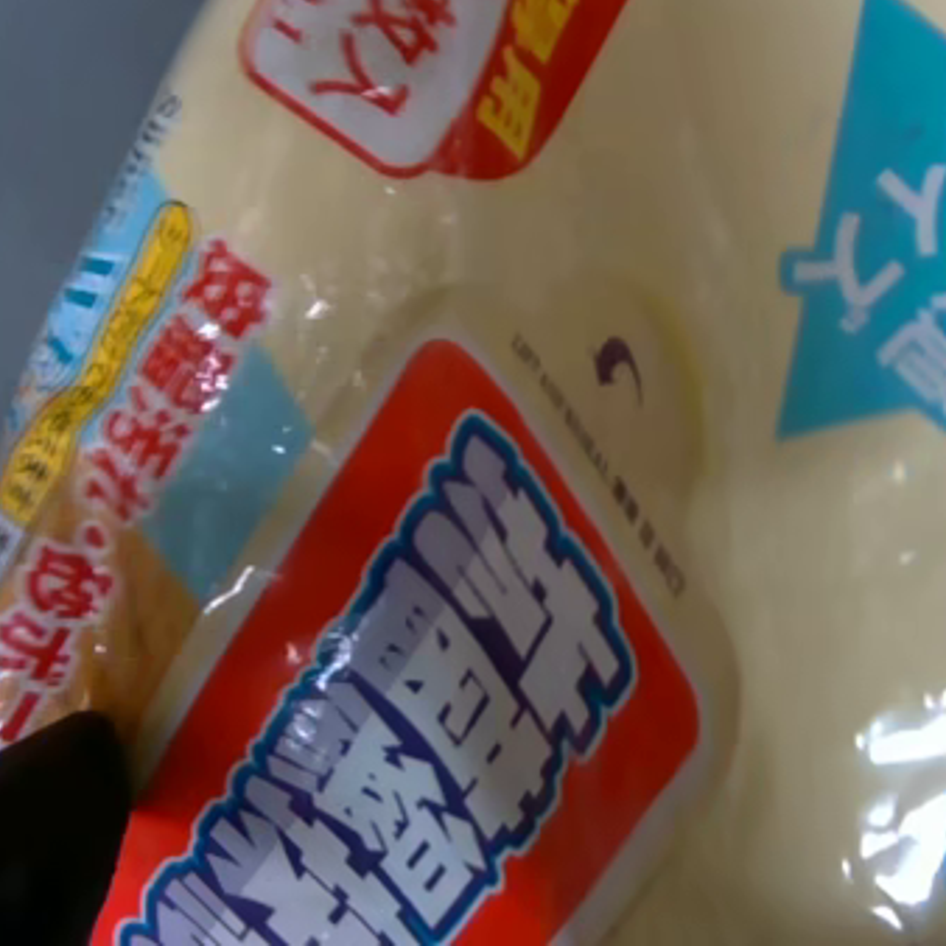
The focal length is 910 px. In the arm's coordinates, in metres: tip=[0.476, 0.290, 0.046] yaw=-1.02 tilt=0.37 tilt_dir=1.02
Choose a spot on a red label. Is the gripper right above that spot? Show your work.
Red label: at (488, 703)
Going straight down, the gripper lands at: (579, 766)
Error right in the image ≈ -0.008 m
Error up in the image ≈ 0.010 m
Image right, in the arm's axes = (cos(yaw), sin(yaw)) = (cos(-1.02), sin(-1.02)) = (0.523, -0.852)
Image up, in the arm's axes = (-sin(yaw), cos(yaw)) = (0.852, 0.523)
Move = error right × image right + error up × image up = -0.008 × (0.523, -0.852) + 0.010 × (0.852, 0.523) = (0.004, 0.012) m
New position = tip + move = (0.476, 0.290) + (0.004, 0.012) = (0.480, 0.302) m
Length of the move = √(0.004² + 0.012²) = 0.013 m
Lined up (within 0.02 m)? 0.013 < 0.02, so yes
